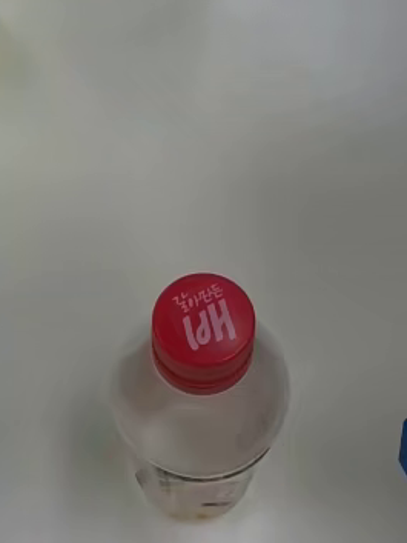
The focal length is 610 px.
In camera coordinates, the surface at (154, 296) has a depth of 410 millimeters.
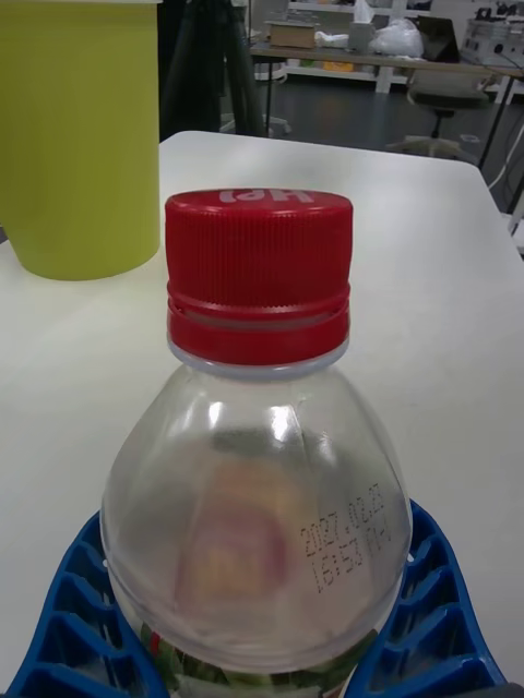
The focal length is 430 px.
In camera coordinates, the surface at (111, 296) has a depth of 423 millimeters.
